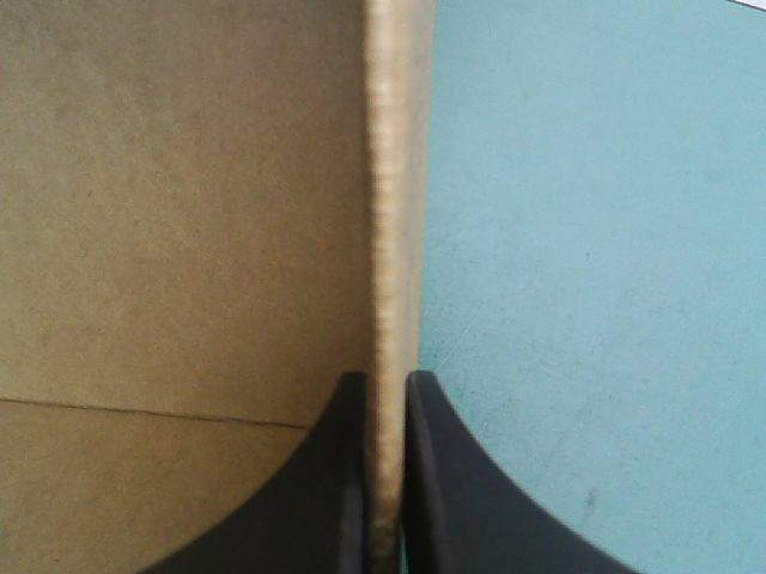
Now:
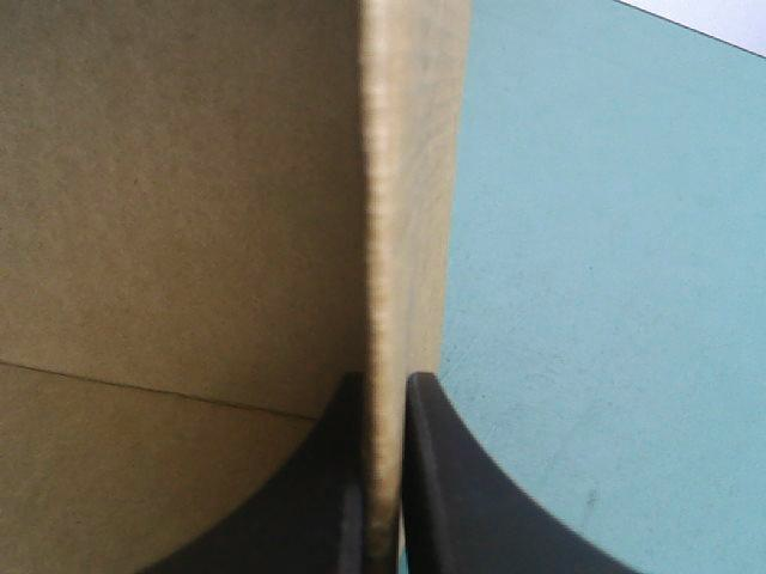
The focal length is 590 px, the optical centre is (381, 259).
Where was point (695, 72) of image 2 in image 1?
[702, 37]
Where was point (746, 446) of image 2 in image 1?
[764, 439]
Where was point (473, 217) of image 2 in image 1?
[460, 206]
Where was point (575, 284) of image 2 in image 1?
[570, 271]
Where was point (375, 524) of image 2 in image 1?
on the gripper
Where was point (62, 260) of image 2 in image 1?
out of view
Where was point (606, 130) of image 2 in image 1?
[602, 107]
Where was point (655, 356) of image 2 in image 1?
[660, 345]
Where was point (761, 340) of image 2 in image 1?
out of view
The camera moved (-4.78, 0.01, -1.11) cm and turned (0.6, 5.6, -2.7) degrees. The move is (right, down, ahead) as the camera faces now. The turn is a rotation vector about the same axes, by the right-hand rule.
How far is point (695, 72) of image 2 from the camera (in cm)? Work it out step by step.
In image 1: (702, 37)
Lens distortion: small
Corrected for the turn = (702, 37) rotated by (-0.6, -5.6, 2.7) degrees = (639, 67)
Shift in x = 639 − 695 = -56 px
Pixels from centre = 639 − 381 = 258 px
Depth = (focal length × move right − pixels from centre × move ahead) ÷ shift = (590 × (-4.78) − 258 × (-1.11)) ÷ (-56) = (-2820.2 − (-286.38)) ÷ (-56) = -2533.82 ÷ (-56) = 45.2 cm
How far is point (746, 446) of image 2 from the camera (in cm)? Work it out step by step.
In image 1: (764, 439)
Lens distortion: small
Corrected for the turn = (764, 439) rotated by (-0.6, -5.6, 2.7) degrees = (679, 451)
Shift in x = 679 − 746 = -67 px
Pixels from centre = 679 − 381 = 298 px
Depth = (focal length × move right − pixels from centre × move ahead) ÷ shift = (590 × (-4.78) − 298 × (-1.11)) ÷ (-67) = (-2820.2 − (-330.78)) ÷ (-67) = -2489.42 ÷ (-67) = 37.2 cm
